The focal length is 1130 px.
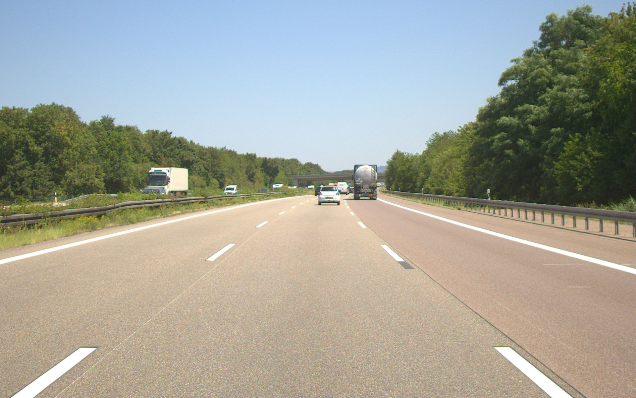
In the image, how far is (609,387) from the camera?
871 centimetres

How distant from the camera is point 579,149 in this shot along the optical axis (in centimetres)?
6670

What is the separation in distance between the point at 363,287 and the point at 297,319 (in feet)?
14.1

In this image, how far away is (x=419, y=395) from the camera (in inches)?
328

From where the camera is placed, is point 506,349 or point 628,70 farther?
point 628,70

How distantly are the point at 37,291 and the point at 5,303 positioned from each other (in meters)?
1.62

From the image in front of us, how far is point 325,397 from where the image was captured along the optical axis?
818cm

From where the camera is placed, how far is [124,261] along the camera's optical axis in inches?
886

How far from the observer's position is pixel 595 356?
10284 mm

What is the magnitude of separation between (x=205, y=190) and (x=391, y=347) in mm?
68958

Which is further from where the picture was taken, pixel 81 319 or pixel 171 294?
pixel 171 294

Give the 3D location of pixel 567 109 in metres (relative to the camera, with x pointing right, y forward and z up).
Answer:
(16.24, 73.09, 5.47)

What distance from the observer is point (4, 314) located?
13223 mm

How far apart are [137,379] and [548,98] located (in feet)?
234

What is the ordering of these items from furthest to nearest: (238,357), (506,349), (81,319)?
(81,319) → (506,349) → (238,357)

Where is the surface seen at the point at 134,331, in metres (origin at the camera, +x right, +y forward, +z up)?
(-1.87, 11.69, -1.40)

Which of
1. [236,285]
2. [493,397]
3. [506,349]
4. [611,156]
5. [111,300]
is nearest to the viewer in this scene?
[493,397]

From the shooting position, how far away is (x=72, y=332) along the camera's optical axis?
1167 centimetres

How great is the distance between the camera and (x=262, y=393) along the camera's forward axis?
8377mm

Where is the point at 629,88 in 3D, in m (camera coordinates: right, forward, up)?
(17.54, 63.51, 5.89)

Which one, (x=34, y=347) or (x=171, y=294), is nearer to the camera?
(x=34, y=347)

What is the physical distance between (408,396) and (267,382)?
116cm

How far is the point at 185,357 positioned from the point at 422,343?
7.89 feet
